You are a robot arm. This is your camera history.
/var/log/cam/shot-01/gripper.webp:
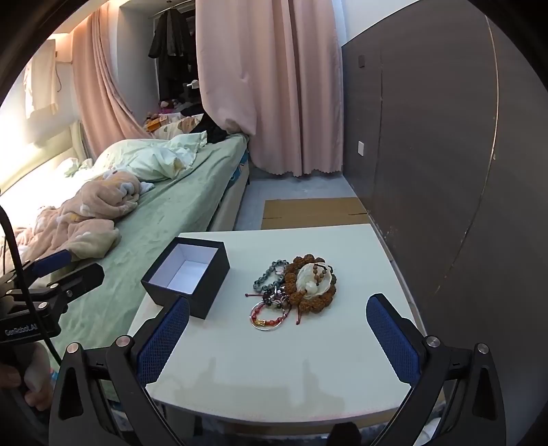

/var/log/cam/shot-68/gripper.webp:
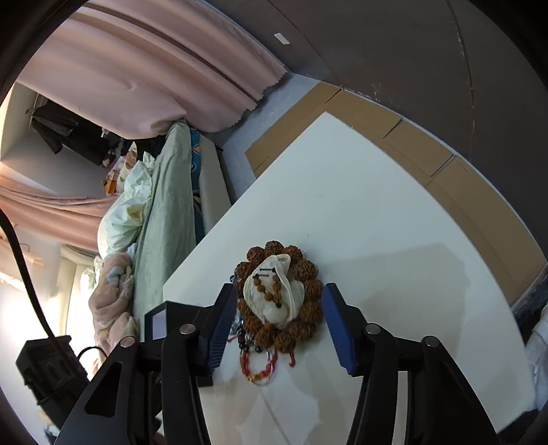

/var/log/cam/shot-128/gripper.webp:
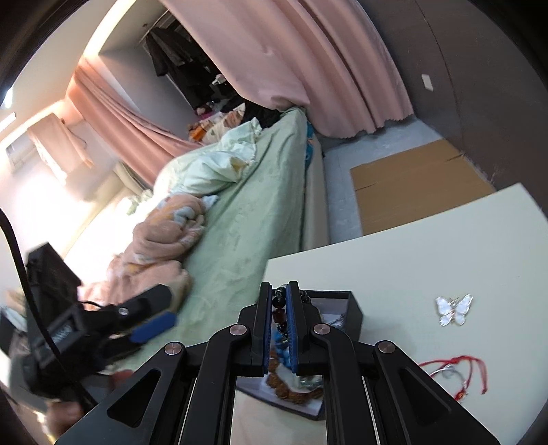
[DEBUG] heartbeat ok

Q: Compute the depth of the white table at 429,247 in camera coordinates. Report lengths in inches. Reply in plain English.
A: It's 7.9 inches away.
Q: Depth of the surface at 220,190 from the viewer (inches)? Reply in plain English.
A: Maybe 29.3 inches.
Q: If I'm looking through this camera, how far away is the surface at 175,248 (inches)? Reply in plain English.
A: Around 19.0 inches.
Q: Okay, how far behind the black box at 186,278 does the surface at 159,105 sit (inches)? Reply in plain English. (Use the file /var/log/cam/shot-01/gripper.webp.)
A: Looks like 62.0 inches.
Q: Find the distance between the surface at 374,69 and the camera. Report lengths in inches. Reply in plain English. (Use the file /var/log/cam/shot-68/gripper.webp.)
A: About 19.0 inches from the camera.
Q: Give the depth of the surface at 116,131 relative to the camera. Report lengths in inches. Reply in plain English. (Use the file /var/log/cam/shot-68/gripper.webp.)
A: 37.3 inches.
